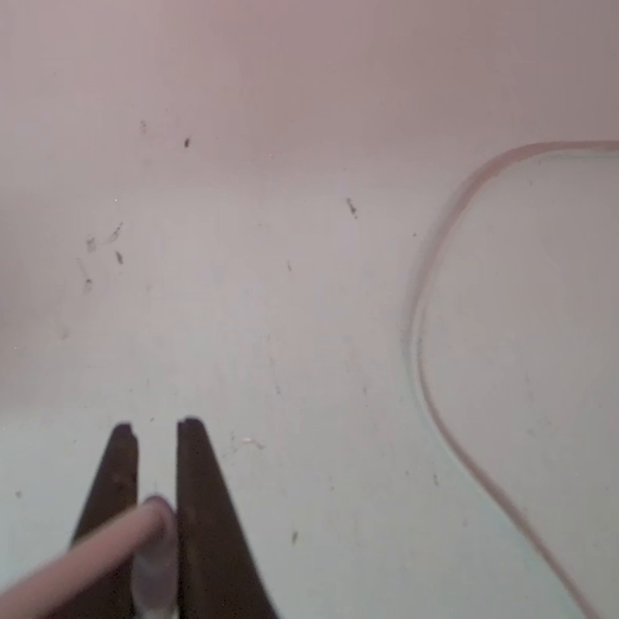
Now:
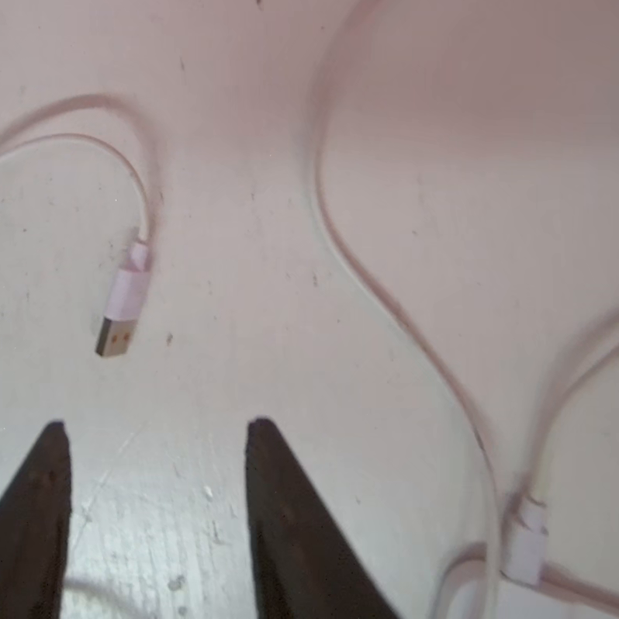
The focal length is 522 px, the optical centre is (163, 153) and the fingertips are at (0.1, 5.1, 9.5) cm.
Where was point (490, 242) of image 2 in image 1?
[607, 444]
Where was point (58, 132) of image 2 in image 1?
[180, 326]
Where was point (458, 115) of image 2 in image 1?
[552, 315]
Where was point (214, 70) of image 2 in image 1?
[317, 272]
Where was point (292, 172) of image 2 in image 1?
[398, 368]
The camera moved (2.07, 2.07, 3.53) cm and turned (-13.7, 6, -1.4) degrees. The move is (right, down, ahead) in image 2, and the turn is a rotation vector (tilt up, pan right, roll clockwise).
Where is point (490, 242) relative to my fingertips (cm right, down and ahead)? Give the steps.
Same point in image 1: (607, 444)
Lens distortion: small, but non-square pixels can throw off triangulation
Estimated depth: about 16.3 cm
Right of the camera: about 10.3 cm
Down from the camera: about 2.6 cm
Offset = (right, down, depth) - fingertips = (10.3, 2.6, 16.3) - (0.1, 5.1, 9.5) = (10.2, -2.5, 6.8) cm
If I closed now, would that point be between the fingertips? no
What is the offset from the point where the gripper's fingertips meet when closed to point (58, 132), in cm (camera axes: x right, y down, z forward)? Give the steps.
Same point in image 1: (180, 326)
Lens distortion: small
Without the rotation = (180, 326) rotated by (13.7, -6, 1.4) degrees = (123, 195)
Parallax in x = 123 - 58 = 65 px
Pixels from centre = 123 - 163 = -40 px
Depth = (focal length * move right - pixels from centre * move ahead) / parallax = (522 * 2.07 - (-40) * 3.53) / 65 = (1080.54 - (-141.2)) / 65 = 1221.74 / 65 = 18.8 cm
Right of the camera = (x - centre x) * depth / focal length = (58 - 163) * 18.8 / 522 = -3.8 cm
Down from the camera = (y - centre y) * depth / focal length = (132 - 153) * 18.8 / 522 = -0.8 cm
Offset = (right, down, depth) - fingertips = (-3.8, -0.8, 18.8) - (0.1, 5.1, 9.5) = (-3.9, -5.9, 9.3) cm
If I closed now, would that point be between the fingertips? no
